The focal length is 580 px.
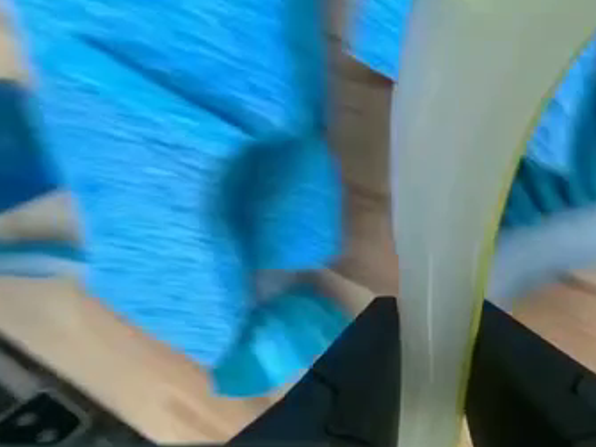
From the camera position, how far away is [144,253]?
0.646 ft

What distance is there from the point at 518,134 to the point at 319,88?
3.92 inches

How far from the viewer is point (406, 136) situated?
0.268 feet

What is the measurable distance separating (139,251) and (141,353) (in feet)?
0.506

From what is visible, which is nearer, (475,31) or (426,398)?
(475,31)

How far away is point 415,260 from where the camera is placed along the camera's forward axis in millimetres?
90

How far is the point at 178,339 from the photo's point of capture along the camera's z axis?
0.715 feet

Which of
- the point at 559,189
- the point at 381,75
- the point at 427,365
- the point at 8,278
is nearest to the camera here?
the point at 427,365

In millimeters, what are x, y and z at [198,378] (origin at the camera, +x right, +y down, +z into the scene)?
(-51, 81, 314)

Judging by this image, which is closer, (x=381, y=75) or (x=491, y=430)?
(x=491, y=430)

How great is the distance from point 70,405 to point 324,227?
0.269m

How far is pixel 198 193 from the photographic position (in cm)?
16.4

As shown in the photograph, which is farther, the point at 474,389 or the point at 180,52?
the point at 180,52

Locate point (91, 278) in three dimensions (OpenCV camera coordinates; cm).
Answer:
(-7.6, 2.0, 22.8)

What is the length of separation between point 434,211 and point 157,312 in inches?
5.94

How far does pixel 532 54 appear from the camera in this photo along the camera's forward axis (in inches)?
2.83

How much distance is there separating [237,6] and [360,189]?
0.271 ft

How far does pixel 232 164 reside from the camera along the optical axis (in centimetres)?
15.9

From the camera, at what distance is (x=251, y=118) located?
158 millimetres

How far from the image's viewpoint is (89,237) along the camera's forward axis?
0.697 feet

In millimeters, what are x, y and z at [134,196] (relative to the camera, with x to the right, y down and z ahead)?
(-48, -8, 182)

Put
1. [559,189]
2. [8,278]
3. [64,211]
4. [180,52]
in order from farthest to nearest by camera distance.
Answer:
[8,278] > [64,211] > [180,52] > [559,189]

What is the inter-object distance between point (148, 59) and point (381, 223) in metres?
0.095
